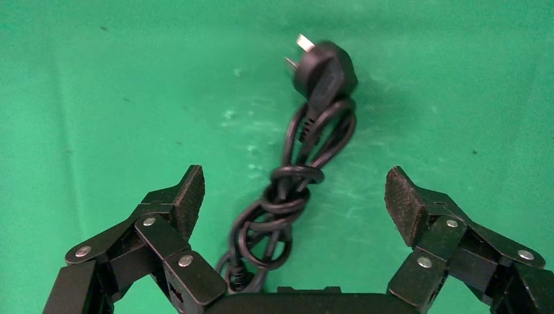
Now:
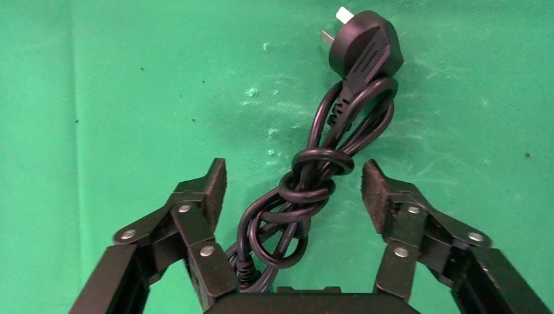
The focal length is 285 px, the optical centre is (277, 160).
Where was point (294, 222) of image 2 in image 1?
[277, 230]
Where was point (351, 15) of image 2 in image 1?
[309, 43]
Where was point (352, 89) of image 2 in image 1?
[315, 110]
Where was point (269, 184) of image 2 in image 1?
[254, 195]
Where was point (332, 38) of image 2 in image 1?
[295, 65]
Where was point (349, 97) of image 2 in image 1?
[314, 117]
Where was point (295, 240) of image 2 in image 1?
[281, 243]
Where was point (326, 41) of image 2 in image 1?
[290, 67]
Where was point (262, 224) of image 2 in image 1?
[250, 232]
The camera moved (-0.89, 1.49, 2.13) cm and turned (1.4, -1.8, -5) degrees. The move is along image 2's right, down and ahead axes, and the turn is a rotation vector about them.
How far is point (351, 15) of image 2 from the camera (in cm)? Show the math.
Same point in image 1: (309, 43)
Lens distortion: small
Corrected for the turn = (309, 43) rotated by (-1.4, 1.8, 5) degrees = (327, 54)
Parallax in y = 54 - 15 = 39 px
Pixels from centre = 54 - 160 = -106 px
Depth = (focal length · move down - pixels from centre · move ahead) / parallax = (285 · 1.49 - (-106) · 2.13) / 39 = (424.65 - (-225.78)) / 39 = 650.43 / 39 = 16.7 cm
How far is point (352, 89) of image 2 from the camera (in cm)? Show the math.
Same point in image 1: (315, 110)
Lens distortion: small
Corrected for the turn = (315, 110) rotated by (-1.4, 1.8, 5) degrees = (328, 121)
Parallax in y = 121 - 89 = 32 px
Pixels from centre = 121 - 160 = -39 px
Depth = (focal length · move down - pixels from centre · move ahead) / parallax = (285 · 1.49 - (-39) · 2.13) / 32 = (424.65 - (-83.07)) / 32 = 507.72 / 32 = 15.9 cm
